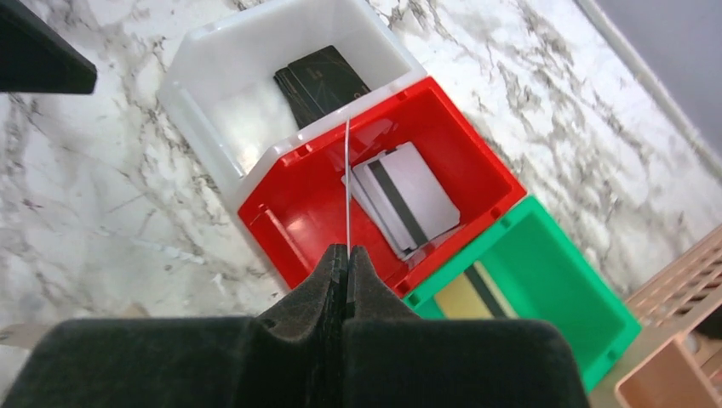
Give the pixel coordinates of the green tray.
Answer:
(545,297)

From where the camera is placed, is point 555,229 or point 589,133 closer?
point 555,229

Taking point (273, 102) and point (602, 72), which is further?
point (602, 72)

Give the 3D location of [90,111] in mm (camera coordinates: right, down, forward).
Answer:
(-234, -81, 314)

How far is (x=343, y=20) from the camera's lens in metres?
0.34

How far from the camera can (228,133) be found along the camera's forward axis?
32.8cm

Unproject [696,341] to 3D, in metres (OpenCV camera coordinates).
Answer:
(0.300, 0.122, 0.329)

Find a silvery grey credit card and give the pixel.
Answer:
(347, 182)

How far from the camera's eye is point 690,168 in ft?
1.37

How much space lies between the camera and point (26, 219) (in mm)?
279

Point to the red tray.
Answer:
[281, 212]

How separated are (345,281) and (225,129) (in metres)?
0.27

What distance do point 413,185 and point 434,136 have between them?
0.156 ft

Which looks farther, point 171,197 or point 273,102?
point 273,102

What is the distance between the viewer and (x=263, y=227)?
26.8cm

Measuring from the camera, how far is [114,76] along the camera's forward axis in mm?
328

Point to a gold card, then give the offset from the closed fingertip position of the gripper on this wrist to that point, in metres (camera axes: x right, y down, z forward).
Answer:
(464, 297), offset (0.091, 0.059, 0.162)

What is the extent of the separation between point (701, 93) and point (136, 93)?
609 millimetres

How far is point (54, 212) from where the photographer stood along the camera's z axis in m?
0.28

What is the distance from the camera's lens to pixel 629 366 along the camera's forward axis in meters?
0.24

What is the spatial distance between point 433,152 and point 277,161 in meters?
0.14
